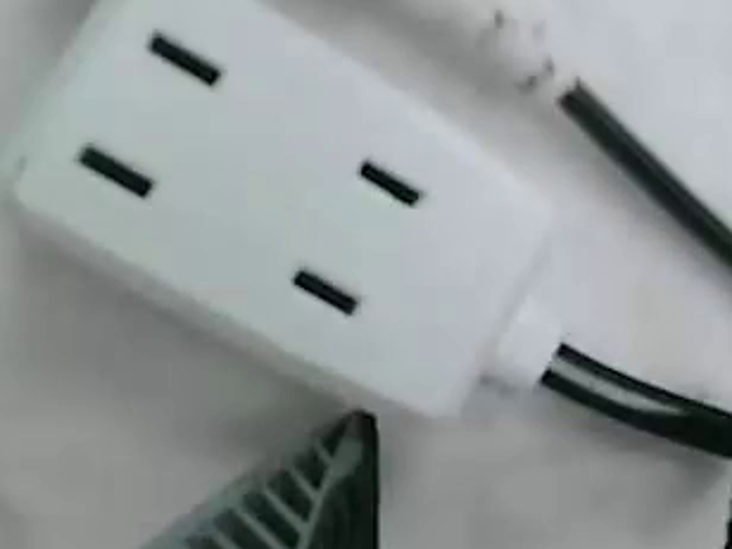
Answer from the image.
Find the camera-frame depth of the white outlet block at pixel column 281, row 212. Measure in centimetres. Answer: 10.2 cm.
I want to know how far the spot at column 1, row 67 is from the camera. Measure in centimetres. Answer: 11.4 cm.
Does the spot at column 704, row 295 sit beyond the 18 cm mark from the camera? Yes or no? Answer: No.
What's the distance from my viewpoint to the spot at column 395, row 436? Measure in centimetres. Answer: 11.8 cm.
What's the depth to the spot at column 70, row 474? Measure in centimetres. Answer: 11.6 cm.
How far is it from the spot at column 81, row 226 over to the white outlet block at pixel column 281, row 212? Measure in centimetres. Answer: 1.9 cm.
